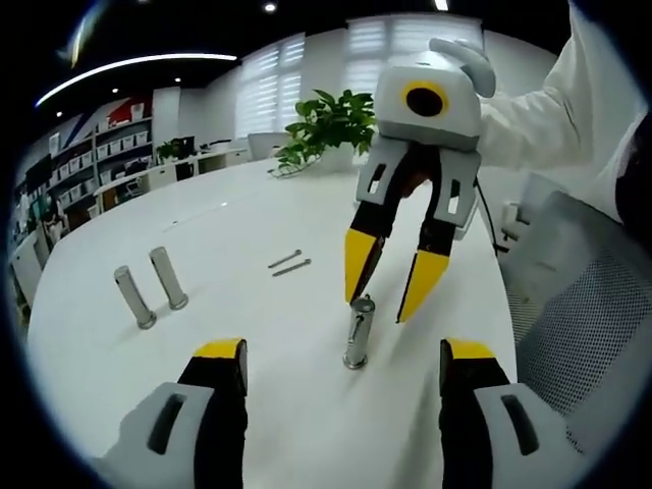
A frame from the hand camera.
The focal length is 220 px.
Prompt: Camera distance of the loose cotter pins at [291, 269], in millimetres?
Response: 252

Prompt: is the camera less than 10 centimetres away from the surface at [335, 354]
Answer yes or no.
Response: no

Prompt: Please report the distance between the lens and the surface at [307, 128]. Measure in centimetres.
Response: 72.9

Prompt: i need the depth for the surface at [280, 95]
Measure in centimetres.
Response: 259.9

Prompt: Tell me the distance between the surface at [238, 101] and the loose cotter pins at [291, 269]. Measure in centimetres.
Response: 432.6

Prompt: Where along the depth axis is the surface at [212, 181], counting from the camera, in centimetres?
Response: 69.7

